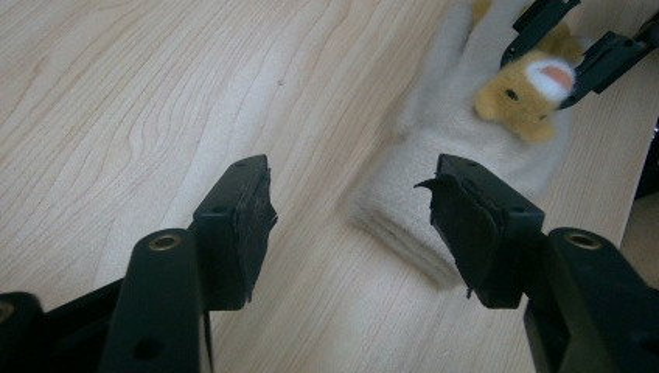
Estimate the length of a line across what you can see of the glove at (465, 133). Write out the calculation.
Actual size ≈ 8.8 cm
Edge pixels: (406, 102), (550, 177)
Size in the image = √((550 - 406)² + (177 - 102)²) = 162 px
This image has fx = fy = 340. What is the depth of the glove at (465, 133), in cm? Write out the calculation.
Depth = focal length × actual size / size in the image = 340 × 8.8 / 162 = 18.5 cm
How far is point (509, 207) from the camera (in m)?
0.078
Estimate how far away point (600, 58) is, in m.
0.143
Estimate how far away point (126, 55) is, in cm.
20.4
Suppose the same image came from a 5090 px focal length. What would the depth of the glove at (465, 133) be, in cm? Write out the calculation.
Depth = focal length × actual size / size in the image = 5090 × 8.8 / 162 = 276.5 cm
